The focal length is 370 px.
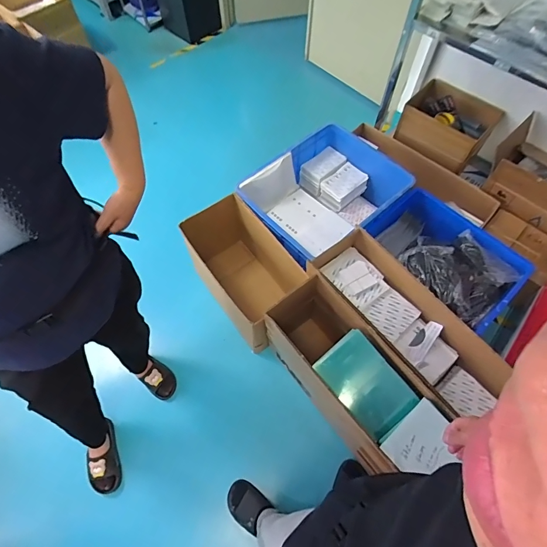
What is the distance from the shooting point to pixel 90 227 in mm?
684

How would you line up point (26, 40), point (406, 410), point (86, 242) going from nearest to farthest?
1. point (26, 40)
2. point (86, 242)
3. point (406, 410)

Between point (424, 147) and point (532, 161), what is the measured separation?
460mm

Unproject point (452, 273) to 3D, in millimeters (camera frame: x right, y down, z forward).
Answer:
(664, 0, 1368)

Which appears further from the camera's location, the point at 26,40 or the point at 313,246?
the point at 313,246

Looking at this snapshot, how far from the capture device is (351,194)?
5.646 ft

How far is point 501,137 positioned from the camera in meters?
1.801

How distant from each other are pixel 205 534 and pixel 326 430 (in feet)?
1.929

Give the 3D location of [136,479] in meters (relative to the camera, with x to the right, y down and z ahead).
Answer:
(-0.509, 0.764, 1.389)

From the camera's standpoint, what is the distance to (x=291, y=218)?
1.578 metres

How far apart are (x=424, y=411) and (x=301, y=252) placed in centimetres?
63.3

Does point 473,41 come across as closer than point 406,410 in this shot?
No

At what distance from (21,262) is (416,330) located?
3.650 ft

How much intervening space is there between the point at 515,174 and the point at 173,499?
6.073 ft

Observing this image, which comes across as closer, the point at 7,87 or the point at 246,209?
the point at 7,87

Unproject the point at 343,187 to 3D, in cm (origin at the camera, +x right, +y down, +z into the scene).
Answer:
(32.6, -40.0, 169.5)

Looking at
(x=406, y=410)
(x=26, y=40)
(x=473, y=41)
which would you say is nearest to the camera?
(x=26, y=40)

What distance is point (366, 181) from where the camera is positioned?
169.4cm

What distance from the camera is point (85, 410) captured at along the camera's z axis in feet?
3.746

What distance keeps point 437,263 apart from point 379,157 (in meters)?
0.558

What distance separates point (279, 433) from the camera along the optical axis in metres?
1.526

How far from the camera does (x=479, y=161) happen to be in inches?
77.51

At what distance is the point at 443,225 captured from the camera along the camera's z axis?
1539mm
